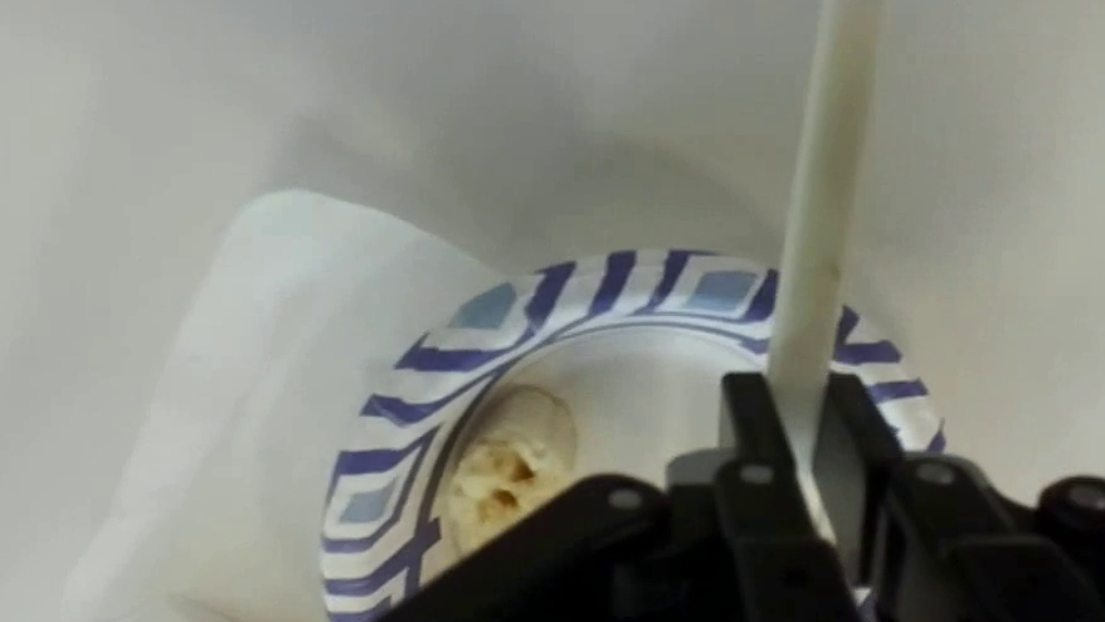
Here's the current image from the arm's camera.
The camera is 227 mm above the table.
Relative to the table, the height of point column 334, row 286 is 0 mm.
